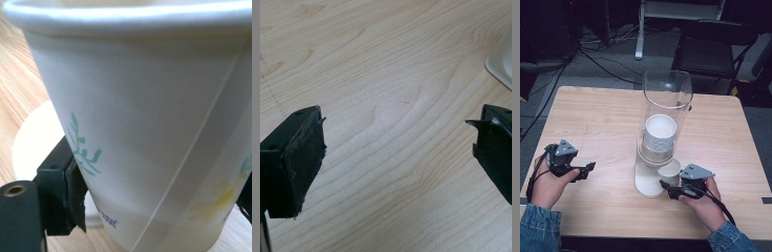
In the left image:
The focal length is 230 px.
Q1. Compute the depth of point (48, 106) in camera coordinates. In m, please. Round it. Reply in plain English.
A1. Along the camera's viewing axis, point (48, 106) is 0.17 meters out.

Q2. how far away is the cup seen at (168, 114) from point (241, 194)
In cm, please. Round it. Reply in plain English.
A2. Point (241, 194) and the cup seen at (168, 114) sit about 6 centimeters from each other.

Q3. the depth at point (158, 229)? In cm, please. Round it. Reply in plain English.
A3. Point (158, 229) is at a depth of 7 centimeters.

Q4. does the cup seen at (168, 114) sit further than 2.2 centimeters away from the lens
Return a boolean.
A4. True

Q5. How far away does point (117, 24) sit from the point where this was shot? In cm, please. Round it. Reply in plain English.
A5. Point (117, 24) has a depth from the camera of 3 centimeters.

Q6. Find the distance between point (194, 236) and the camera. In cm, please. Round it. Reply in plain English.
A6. Point (194, 236) lies at roughly 7 centimeters from the camera.

